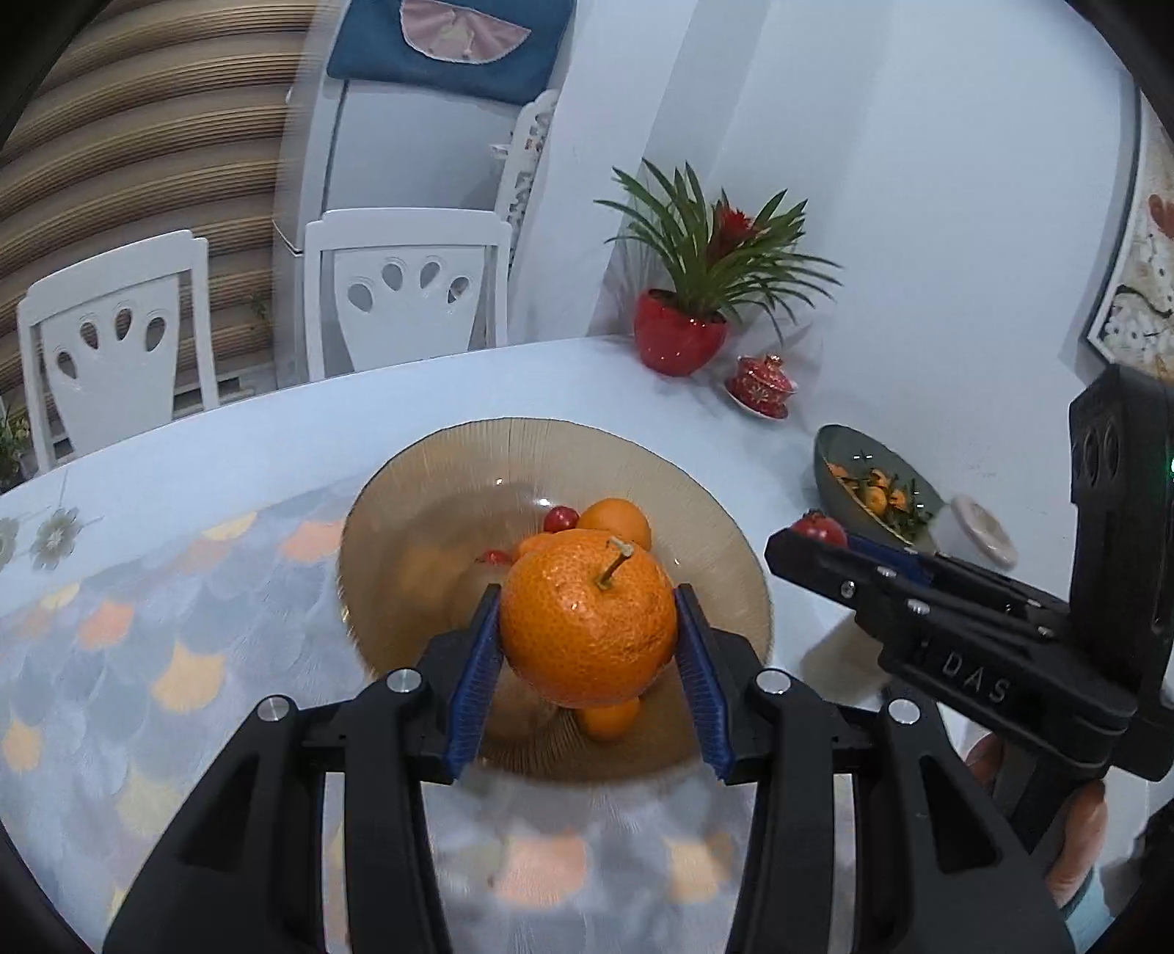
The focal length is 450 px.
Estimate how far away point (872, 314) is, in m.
0.564
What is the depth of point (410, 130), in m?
0.710
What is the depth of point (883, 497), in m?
0.480
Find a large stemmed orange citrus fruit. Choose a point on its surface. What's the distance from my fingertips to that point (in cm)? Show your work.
Where the fingertips would meet: pixel (586, 602), depth ≈ 13.1 cm
Large stemmed orange citrus fruit: pixel (588, 621), depth ≈ 9.2 cm
Ahead = object depth - fingertip depth = 9.2 - 13.1 = -3.9 cm
Right of the fingertips ≈ 0.0 cm
Down from the fingertips ≈ -0.6 cm
Distance = √(ahead² + right² + down²) = √((-3.9)² + 0.0² + (-0.6)²) = 3.9 cm
